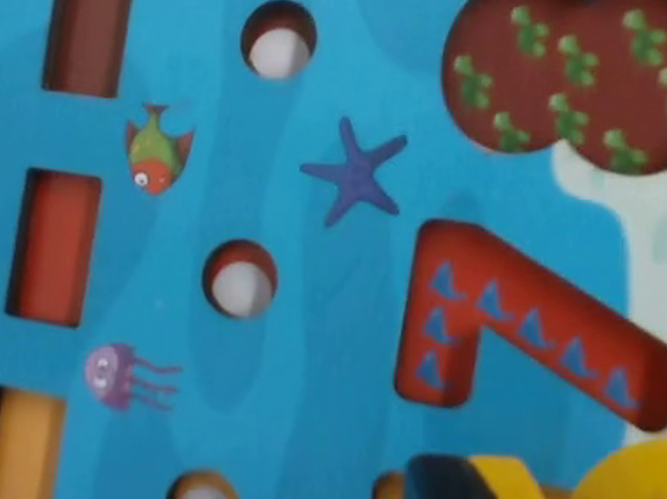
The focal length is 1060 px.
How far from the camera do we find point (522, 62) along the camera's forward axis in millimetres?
161

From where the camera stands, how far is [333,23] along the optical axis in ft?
0.542

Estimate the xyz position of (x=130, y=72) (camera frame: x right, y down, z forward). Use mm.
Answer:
(-33, -29, 170)

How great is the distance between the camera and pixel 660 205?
15.4cm

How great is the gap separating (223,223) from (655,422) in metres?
0.069

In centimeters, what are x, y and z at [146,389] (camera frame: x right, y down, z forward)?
(-2.9, 2.2, 16.4)

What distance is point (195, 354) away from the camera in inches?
6.41

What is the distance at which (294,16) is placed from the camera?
0.168 m

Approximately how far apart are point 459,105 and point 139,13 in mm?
54

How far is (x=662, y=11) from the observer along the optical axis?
0.158 m

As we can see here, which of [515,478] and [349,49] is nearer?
[515,478]

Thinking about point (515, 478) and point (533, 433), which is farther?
point (533, 433)

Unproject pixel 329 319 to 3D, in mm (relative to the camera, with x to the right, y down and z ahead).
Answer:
(-1, 11, 160)

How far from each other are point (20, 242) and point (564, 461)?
0.091 m

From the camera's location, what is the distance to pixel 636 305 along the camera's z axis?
15.3 cm

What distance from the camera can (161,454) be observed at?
0.162m

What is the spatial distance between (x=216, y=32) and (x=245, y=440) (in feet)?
0.210

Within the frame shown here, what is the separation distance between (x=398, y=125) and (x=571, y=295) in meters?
0.035

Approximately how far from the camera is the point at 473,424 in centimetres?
15.4

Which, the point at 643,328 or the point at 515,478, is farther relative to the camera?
the point at 643,328

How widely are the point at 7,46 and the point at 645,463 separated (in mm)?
118
